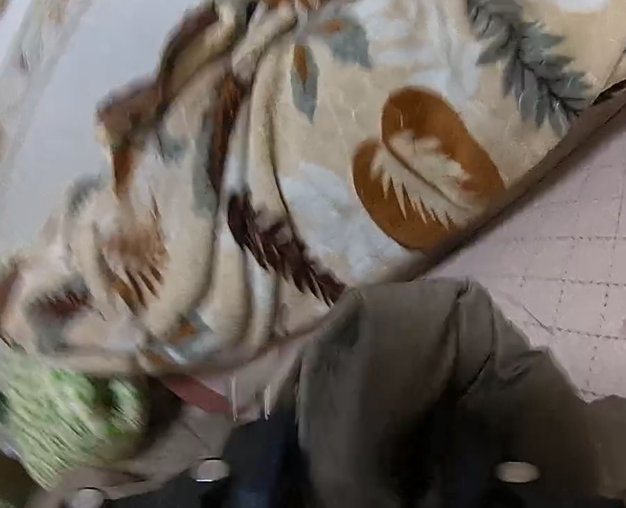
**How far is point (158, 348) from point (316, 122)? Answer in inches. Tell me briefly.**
Just about 11.1 in.

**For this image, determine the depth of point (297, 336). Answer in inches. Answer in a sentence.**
That's 16.8 in.

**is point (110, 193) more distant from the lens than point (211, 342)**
yes

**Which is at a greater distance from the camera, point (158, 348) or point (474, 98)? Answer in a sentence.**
It's point (158, 348).

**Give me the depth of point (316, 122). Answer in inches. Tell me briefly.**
Looks like 13.0 in.

